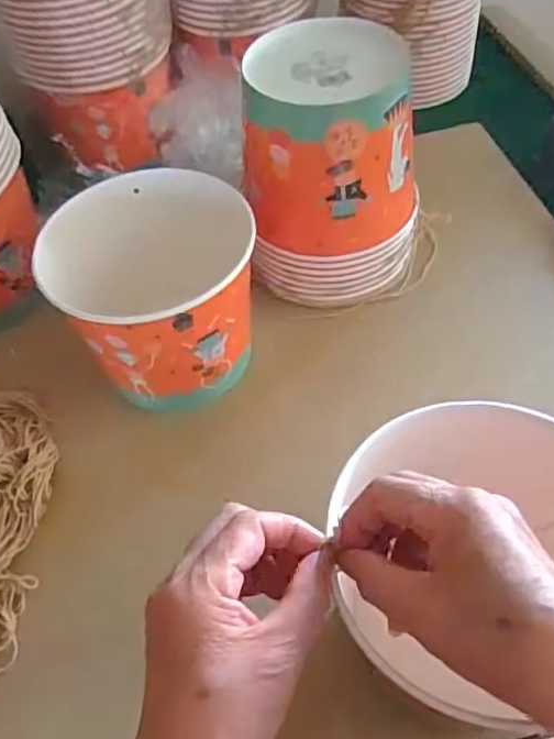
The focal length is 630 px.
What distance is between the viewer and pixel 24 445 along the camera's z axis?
49.3 centimetres

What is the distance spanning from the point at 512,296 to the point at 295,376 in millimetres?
218

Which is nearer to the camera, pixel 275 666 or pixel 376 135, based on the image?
pixel 275 666

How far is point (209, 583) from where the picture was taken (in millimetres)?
261

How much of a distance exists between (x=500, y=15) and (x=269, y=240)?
69.1cm

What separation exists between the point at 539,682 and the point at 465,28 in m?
0.754

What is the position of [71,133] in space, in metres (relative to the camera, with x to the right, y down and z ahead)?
(-0.207, -0.238, 0.642)

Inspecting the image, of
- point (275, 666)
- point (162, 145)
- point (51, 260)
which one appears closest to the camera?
point (275, 666)

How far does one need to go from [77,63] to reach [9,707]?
0.546 metres

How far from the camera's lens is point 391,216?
1.772ft

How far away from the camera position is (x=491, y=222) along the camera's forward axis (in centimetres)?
62.9

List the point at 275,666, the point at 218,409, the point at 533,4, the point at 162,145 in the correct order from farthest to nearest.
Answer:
the point at 533,4, the point at 162,145, the point at 218,409, the point at 275,666

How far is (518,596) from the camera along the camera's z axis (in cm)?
23.5

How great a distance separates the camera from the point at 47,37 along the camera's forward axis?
585 millimetres

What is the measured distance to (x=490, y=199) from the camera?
647mm

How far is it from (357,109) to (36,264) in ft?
0.866

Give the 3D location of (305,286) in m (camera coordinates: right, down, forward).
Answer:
(0.026, -0.076, 0.583)

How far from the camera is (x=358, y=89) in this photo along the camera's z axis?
483 millimetres

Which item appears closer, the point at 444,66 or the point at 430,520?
the point at 430,520

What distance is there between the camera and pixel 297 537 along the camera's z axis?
296 millimetres

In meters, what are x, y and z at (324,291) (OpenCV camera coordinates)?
(0.044, -0.071, 0.583)

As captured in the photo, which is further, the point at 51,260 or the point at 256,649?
the point at 51,260

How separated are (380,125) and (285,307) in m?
0.183
